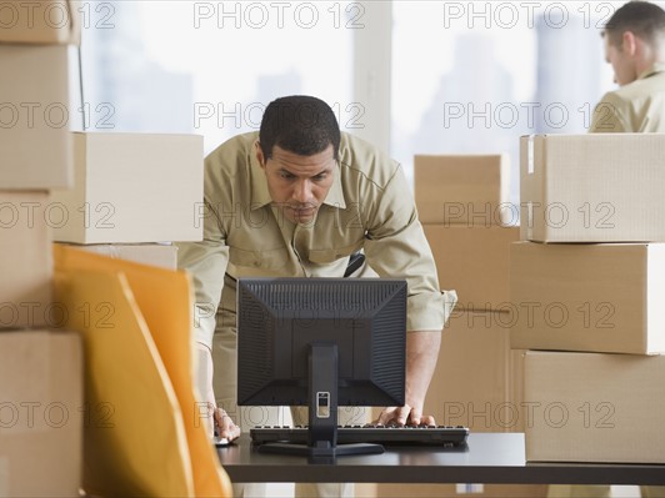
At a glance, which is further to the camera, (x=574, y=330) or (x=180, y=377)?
(x=574, y=330)

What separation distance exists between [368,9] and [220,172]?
3536mm

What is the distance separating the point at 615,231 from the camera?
4537 mm

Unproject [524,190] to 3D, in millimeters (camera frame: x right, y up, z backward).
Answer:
(416, 127, -4929)

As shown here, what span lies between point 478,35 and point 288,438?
470 cm

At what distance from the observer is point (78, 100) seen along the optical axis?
30.4 ft

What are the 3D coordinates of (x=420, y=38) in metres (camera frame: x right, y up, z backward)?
(0.36, 0.86, -9.29)

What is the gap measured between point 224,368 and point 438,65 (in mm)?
3479

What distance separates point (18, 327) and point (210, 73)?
674 cm

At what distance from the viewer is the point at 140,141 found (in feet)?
13.1

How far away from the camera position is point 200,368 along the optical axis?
4.53 m

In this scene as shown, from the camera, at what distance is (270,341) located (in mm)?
4524

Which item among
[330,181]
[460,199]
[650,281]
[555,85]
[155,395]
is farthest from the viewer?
[555,85]

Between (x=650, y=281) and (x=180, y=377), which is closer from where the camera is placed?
(x=180, y=377)

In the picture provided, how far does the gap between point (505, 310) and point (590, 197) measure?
293 centimetres

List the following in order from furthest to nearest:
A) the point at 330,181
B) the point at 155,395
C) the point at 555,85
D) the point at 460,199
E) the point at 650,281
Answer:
the point at 555,85 > the point at 460,199 > the point at 330,181 > the point at 650,281 > the point at 155,395

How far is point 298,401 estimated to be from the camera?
4583mm

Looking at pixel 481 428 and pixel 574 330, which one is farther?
pixel 481 428

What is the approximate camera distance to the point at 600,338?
4579 millimetres

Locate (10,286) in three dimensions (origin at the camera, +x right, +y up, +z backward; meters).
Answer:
(-0.37, -0.04, -2.60)

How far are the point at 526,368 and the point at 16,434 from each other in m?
2.32

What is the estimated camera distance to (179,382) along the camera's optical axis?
92.8 inches

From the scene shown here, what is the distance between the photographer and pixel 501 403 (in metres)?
7.45
